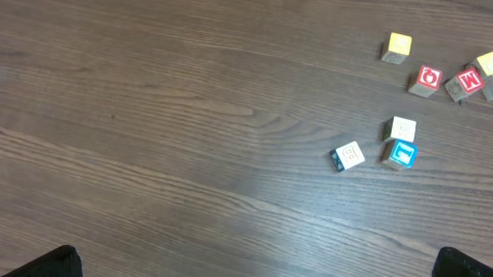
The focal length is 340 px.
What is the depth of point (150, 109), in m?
0.488
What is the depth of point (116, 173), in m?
0.467
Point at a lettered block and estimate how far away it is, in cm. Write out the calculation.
Position in the image: (426, 84)
Opposite edges: (419, 95), (433, 69)
Size in pixels = √((433 - 419)² + (95 - 69)²) = 30 px
Physical size ≈ 4.0 cm
Depth = focal length × physical size / size in pixels = 340 × 4.0 / 30 = 45.3 cm
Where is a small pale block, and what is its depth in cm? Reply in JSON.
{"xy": [400, 126], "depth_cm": 44.9}
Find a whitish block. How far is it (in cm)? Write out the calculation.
Position in the image: (347, 156)
Opposite edges: (333, 162), (360, 150)
Size in pixels = √((360 - 333)² + (162 - 150)²) = 30 px
Physical size ≈ 3.8 cm
Depth = focal length × physical size / size in pixels = 340 × 3.8 / 30 = 43.1 cm
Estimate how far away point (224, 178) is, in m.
0.465
